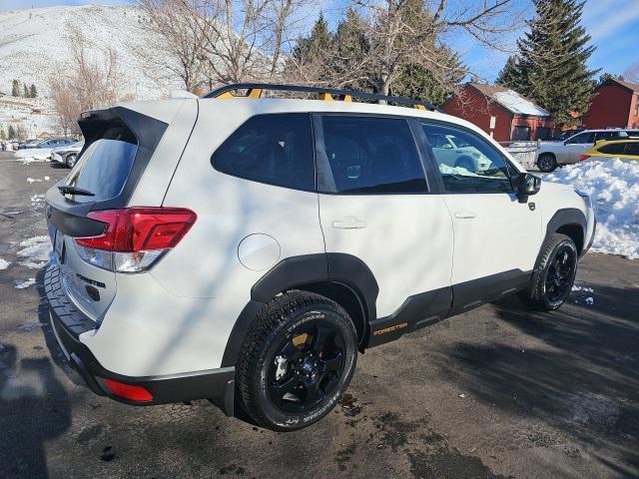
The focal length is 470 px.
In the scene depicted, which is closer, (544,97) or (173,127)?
(173,127)

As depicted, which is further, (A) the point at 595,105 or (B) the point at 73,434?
(A) the point at 595,105

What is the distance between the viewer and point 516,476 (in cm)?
240

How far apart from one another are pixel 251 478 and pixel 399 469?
77cm

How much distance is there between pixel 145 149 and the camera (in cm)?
227

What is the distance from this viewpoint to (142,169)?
223 centimetres

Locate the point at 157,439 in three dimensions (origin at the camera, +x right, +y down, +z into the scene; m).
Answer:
(-0.92, 1.13, 2.66)

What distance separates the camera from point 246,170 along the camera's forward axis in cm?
246

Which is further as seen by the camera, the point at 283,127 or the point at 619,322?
the point at 619,322

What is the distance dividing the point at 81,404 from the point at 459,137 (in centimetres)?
329

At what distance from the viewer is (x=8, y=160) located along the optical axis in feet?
92.2

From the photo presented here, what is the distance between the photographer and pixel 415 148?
3244 mm

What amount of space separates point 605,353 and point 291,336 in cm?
279

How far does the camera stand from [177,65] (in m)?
17.9

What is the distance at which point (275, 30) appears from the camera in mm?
14297

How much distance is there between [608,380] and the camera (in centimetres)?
338

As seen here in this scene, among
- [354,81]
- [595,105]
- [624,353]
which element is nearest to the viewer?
[624,353]

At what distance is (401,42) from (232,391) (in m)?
13.2

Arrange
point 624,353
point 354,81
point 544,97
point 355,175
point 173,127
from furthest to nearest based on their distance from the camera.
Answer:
point 544,97 → point 354,81 → point 624,353 → point 355,175 → point 173,127

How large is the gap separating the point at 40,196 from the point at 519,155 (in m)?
22.1

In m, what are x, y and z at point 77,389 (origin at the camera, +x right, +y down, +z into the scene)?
(-1.63, 1.01, 3.15)

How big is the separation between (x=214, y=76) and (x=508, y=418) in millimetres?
14726

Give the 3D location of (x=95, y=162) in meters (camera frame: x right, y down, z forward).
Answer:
(-1.28, -0.44, 2.67)
